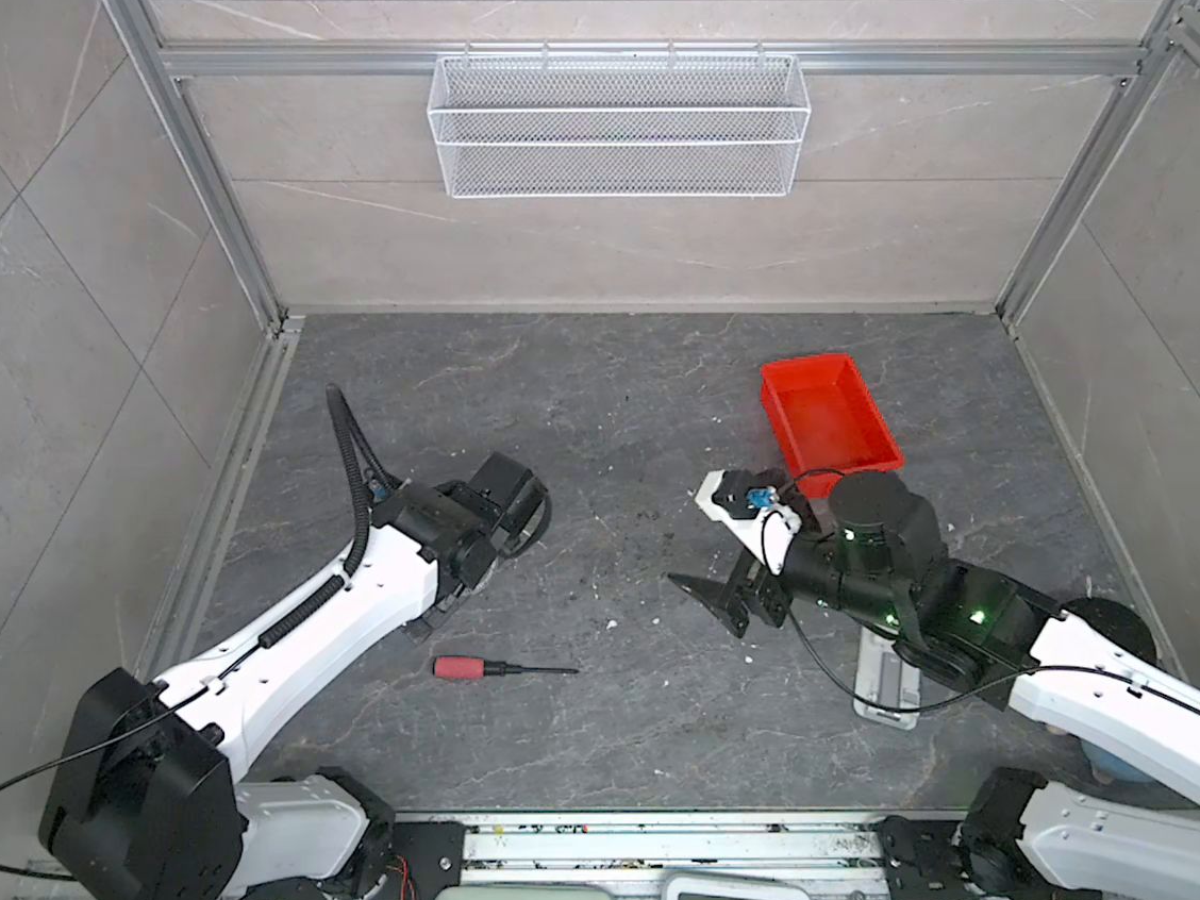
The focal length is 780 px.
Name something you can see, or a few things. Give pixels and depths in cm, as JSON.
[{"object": "red handled screwdriver", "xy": [445, 667], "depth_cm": 85.8}, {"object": "white wire mesh basket", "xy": [713, 128], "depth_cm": 91.2}]
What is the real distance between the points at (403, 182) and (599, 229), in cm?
28.7
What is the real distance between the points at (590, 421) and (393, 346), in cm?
34.1
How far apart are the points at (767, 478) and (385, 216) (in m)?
0.720
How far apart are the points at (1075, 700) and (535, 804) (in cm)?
52.5
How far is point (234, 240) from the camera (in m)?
1.121
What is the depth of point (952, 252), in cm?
119.4
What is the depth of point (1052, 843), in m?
0.609
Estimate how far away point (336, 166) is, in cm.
107.0
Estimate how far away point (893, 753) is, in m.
0.822
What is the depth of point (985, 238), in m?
1.176
